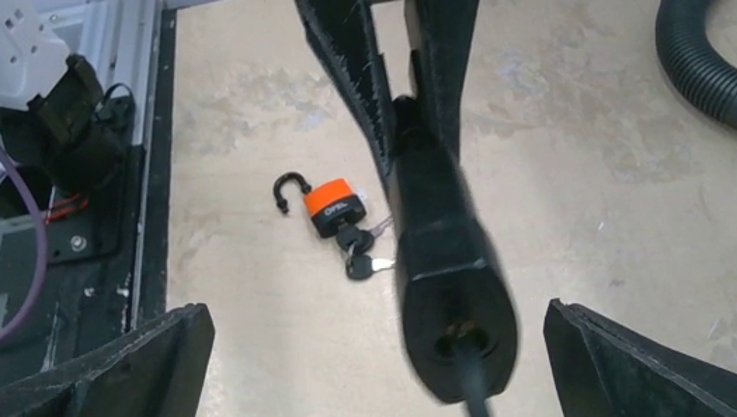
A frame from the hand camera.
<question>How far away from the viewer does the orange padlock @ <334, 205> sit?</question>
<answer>535 mm</answer>
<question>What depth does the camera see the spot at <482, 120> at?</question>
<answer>594 mm</answer>
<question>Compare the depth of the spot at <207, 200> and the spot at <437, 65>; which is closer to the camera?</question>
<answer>the spot at <437, 65></answer>
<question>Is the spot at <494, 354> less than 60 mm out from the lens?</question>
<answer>no</answer>
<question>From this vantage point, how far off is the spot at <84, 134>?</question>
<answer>556 mm</answer>
